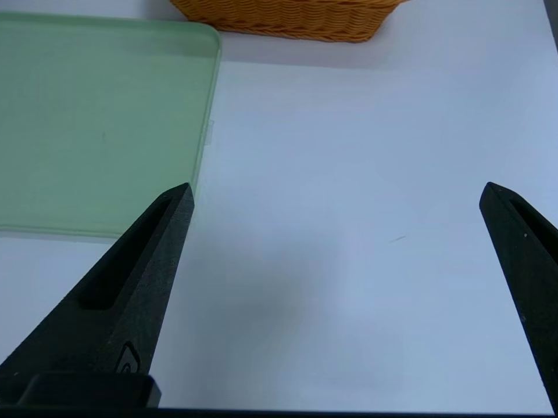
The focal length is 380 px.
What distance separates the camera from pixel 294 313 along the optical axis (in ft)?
1.055

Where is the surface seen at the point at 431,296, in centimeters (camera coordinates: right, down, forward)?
(13.4, 7.7, 32.2)

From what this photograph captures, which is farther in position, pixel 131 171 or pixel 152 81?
pixel 152 81

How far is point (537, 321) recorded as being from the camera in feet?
0.274

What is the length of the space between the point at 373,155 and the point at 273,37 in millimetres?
194

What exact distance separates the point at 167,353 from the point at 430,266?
23.8cm

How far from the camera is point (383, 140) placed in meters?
0.388

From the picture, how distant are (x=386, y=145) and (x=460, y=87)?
12.2 centimetres

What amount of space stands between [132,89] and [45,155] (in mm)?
111

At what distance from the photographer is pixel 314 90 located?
0.416m

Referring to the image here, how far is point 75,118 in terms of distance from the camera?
40.5 cm

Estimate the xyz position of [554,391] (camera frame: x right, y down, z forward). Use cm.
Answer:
(5.9, 3.9, 7.6)

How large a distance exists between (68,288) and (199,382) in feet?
0.464

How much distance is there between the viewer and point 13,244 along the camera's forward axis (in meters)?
0.354

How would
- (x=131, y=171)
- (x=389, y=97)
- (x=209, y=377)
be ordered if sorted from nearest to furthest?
(x=209, y=377)
(x=131, y=171)
(x=389, y=97)

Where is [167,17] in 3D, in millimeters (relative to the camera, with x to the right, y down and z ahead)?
(-134, -231, 464)

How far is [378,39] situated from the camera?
44.5cm

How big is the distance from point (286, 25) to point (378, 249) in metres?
0.274

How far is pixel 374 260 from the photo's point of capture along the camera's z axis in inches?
13.29

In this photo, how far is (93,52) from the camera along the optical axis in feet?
1.446

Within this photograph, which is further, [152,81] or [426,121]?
[152,81]

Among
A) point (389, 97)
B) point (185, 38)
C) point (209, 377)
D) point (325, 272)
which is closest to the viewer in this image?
point (209, 377)

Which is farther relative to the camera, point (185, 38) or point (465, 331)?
point (185, 38)
